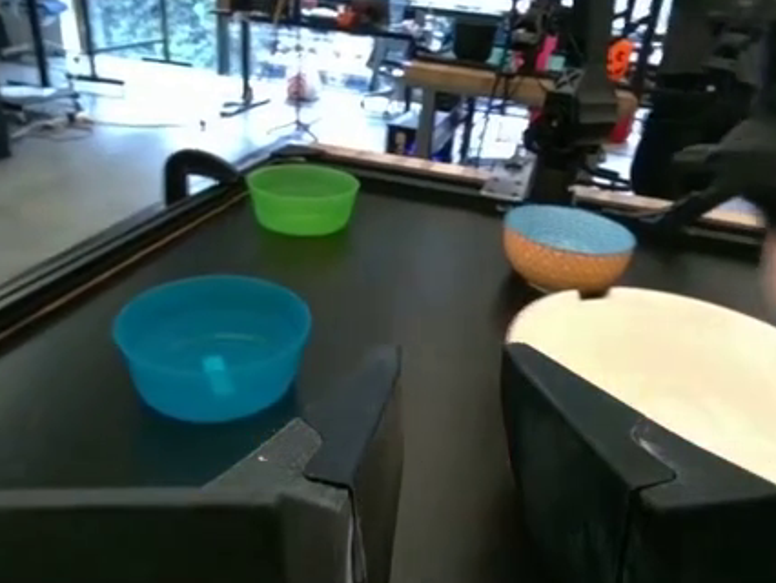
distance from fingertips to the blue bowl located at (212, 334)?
34.0 centimeters
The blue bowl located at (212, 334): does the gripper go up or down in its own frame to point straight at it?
down
